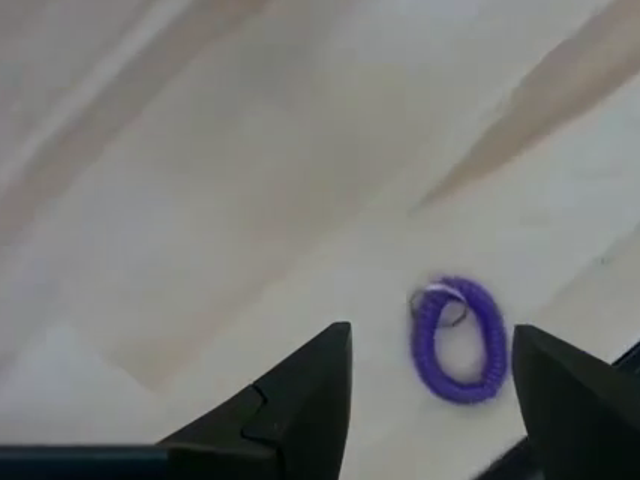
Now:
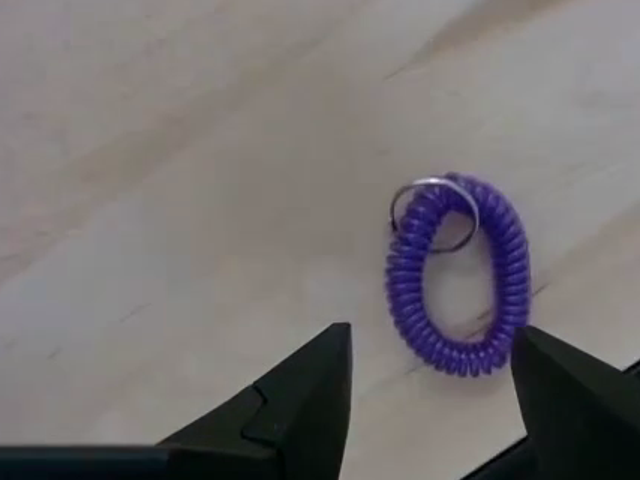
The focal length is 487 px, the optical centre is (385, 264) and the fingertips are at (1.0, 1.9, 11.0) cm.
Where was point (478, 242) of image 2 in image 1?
[470, 318]
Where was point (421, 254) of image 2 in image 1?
[432, 329]
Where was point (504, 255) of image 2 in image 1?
[488, 325]
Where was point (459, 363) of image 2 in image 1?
[463, 397]
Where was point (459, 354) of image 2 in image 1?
[463, 391]
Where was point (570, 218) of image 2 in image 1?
[529, 292]
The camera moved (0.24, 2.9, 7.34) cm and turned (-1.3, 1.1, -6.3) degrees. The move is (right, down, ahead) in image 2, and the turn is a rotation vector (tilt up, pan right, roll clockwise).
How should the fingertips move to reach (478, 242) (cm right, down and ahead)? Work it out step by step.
Match in image 1: (470, 318)
Lens distortion: small
With the camera's turn undone = (470, 318) rotated by (1.3, -1.1, 6.3) degrees = (454, 315)
Parallax in y = 315 − 242 = 73 px
Pixels from centre = 315 − 264 = 51 px
Depth = (focal length × move down − pixels from centre × move ahead) ÷ parallax = (487 × 2.9 − 51 × 7.34) ÷ 73 = (1412.3 − 374.34) ÷ 73 = 1037.96 ÷ 73 = 14.2 cm
Right of the camera = (x − centre x) × depth ÷ focal length = (478 − 385) × 14.2 ÷ 487 = 2.7 cm
Down from the camera = (y − centre y) × depth ÷ focal length = (242 − 264) × 14.2 ÷ 487 = -0.6 cm
Offset = (right, down, depth) − fingertips = (2.7, -0.6, 14.2) − (1.0, 1.9, 11.0) = (1.7, -2.5, 3.2) cm
Between the fingers? no
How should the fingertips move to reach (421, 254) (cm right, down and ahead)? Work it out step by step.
Match in image 1: (432, 329)
Lens distortion: small
With the camera's turn undone = (432, 329) rotated by (1.3, -1.1, 6.3) degrees = (416, 322)
Parallax in y = 322 − 254 = 68 px
Pixels from centre = 322 − 264 = 58 px
Depth = (focal length × move down − pixels from centre × move ahead) ÷ parallax = (487 × 2.9 − 58 × 7.34) ÷ 68 = (1412.3 − 425.72) ÷ 68 = 986.58 ÷ 68 = 14.5 cm
Right of the camera = (x − centre x) × depth ÷ focal length = (421 − 385) × 14.5 ÷ 487 = 1.1 cm
Down from the camera = (y − centre y) × depth ÷ focal length = (254 − 264) × 14.5 ÷ 487 = -0.3 cm
Offset = (right, down, depth) − fingertips = (1.1, -0.3, 14.5) − (1.0, 1.9, 11.0) = (0.1, -2.2, 3.5) cm
Between the fingers? no
